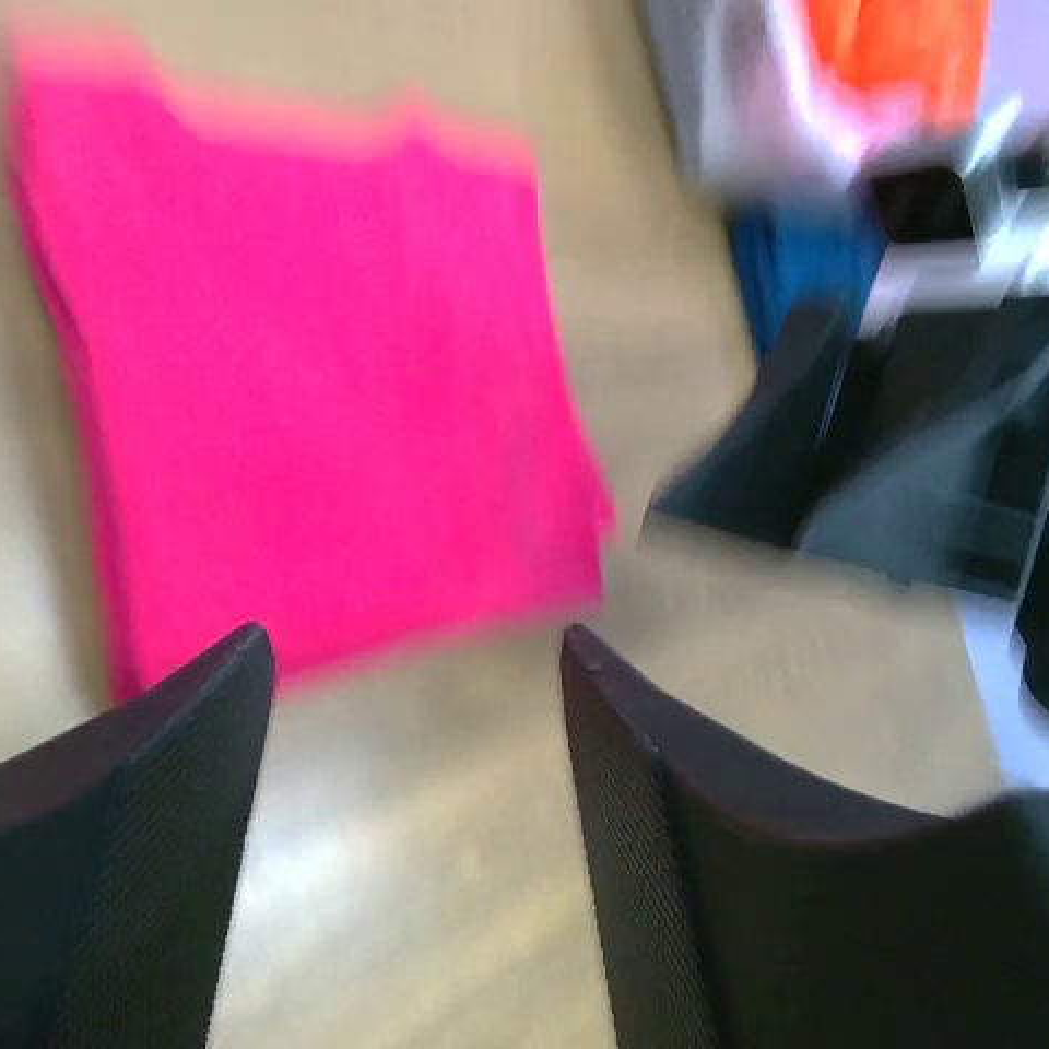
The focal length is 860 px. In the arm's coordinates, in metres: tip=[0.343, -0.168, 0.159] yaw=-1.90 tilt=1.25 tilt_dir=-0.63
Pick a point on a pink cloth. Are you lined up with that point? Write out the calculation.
Pink cloth: pixel (337, 449)
Going straight down, the gripper lands at: (98, 693)
Offset right in the picture ≈ 0.066 m
Offset up in the picture ≈ 0.088 m
Picture right, in the arm's axes = (cos(yaw), sin(yaw)) = (cos(-1.90), sin(-1.90)) = (-0.323, -0.946)
Picture up, in the arm's axes = (-sin(yaw), cos(yaw)) = (0.946, -0.323)
Move = offset right × picture right + offset up × picture up = 0.066 × (-0.323, -0.946) + 0.088 × (0.946, -0.323) = (0.062, -0.091) m
Goal = tip + move = (0.343, -0.168) + (0.062, -0.091) = (0.405, -0.259) m
Length of the move = √(0.062² + (-0.091)²) = 0.110 m
Lined up (within 0.02 m)? 0.110 ≥ 0.02, so no
